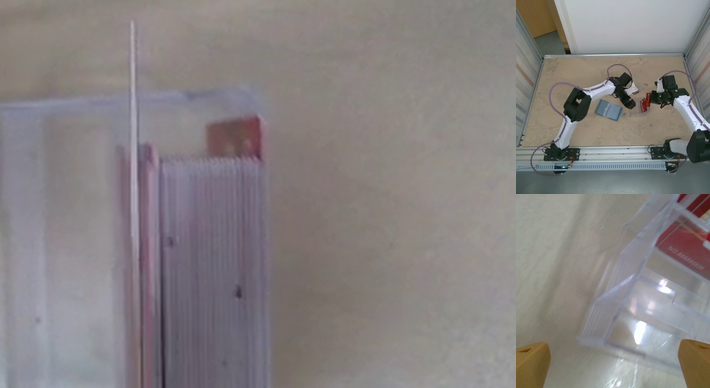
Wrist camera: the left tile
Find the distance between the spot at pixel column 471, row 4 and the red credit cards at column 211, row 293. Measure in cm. 11 centimeters.
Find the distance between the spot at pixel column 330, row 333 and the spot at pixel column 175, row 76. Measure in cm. 8 centimeters.
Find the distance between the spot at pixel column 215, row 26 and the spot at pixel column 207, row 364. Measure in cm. 11 centimeters.
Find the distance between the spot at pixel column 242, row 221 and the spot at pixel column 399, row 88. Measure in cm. 9 centimeters.
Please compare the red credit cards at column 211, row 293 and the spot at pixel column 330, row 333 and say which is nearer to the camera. The red credit cards at column 211, row 293.
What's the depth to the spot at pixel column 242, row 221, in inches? 5 inches.
